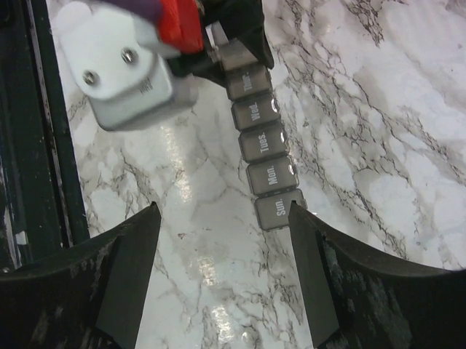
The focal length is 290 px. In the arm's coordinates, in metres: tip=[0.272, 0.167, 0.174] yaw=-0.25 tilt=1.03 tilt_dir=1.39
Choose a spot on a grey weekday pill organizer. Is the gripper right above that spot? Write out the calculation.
Grey weekday pill organizer: at (271, 171)
Spot straight below the gripper: (248, 217)
Gap right in the picture ≈ 0.026 m
Gap up in the picture ≈ 0.037 m
Picture right, in the arm's axes = (cos(yaw), sin(yaw)) = (cos(-0.25), sin(-0.25)) = (0.969, -0.247)
Picture up, in the arm's axes = (-sin(yaw), cos(yaw)) = (0.247, 0.969)
Move = gap right * picture right + gap up * picture up = 0.026 * (0.969, -0.247) + 0.037 * (0.247, 0.969) = (0.034, 0.029) m
Goal = tip + move = (0.272, 0.167) + (0.034, 0.029) = (0.306, 0.196) m
Length of the move = sqrt(0.034^2 + 0.029^2) = 0.045 m
Lined up (within 0.02 m)? 0.045 >= 0.02, so no
